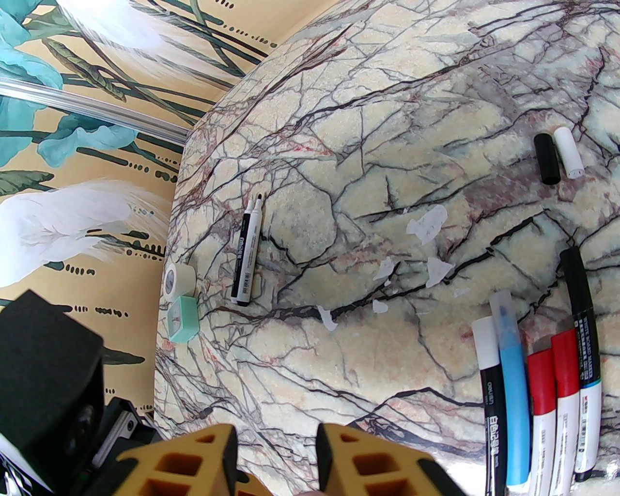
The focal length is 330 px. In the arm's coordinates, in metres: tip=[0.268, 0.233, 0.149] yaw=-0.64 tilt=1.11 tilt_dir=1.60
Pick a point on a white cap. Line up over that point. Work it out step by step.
White cap: at (485, 338)
Spot straight below the gripper: (287, 413)
Offset right in the image: about 0.022 m
Offset up in the image: about 0.017 m
Image right, in the arm's axes = (cos(yaw), sin(yaw)) = (cos(-0.64), sin(-0.64)) = (0.802, -0.597)
Image up, in the arm's axes = (-sin(yaw), cos(yaw)) = (0.597, 0.802)
Move = offset right * image right + offset up * image up = 0.022 * (0.802, -0.597) + 0.017 * (0.597, 0.802) = (0.028, 0.001) m
New position = tip + move = (0.268, 0.233) + (0.028, 0.001) = (0.296, 0.234) m
Length of the move = sqrt(0.028^2 + 0.001^2) = 0.028 m
Lined up already (within 0.02 m)? 0.028 >= 0.02, so no
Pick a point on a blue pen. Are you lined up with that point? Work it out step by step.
Blue pen: at (511, 352)
Spot straight below the gripper: (287, 413)
Offset right in the image: about 0.039 m
Offset up in the image: about 0.006 m
Image right, in the arm's axes = (cos(yaw), sin(yaw)) = (cos(-0.64), sin(-0.64)) = (0.802, -0.597)
Image up, in the arm's axes = (-sin(yaw), cos(yaw)) = (0.597, 0.802)
Move = offset right * image right + offset up * image up = 0.039 * (0.802, -0.597) + 0.006 * (0.597, 0.802) = (0.035, -0.018) m
New position = tip + move = (0.268, 0.233) + (0.035, -0.018) = (0.303, 0.215) m
Length of the move = sqrt(0.035^2 + (-0.018)^2) = 0.039 m
Lined up (within 0.02 m)? 0.039 >= 0.02, so no
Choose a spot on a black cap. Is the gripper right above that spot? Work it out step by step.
Black cap: at (543, 142)
Spot straight below the gripper: (287, 413)
Offset right in the image: about 0.091 m
Offset up in the image: about 0.127 m
Image right, in the arm's axes = (cos(yaw), sin(yaw)) = (cos(-0.64), sin(-0.64)) = (0.802, -0.597)
Image up, in the arm's axes = (-sin(yaw), cos(yaw)) = (0.597, 0.802)
Move = offset right * image right + offset up * image up = 0.091 * (0.802, -0.597) + 0.127 * (0.597, 0.802) = (0.149, 0.048) m
New position = tip + move = (0.268, 0.233) + (0.149, 0.048) = (0.417, 0.281) m
Length of the move = sqrt(0.149^2 + 0.048^2) = 0.157 m
Lined up (within 0.02 m)? 0.157 >= 0.02, so no
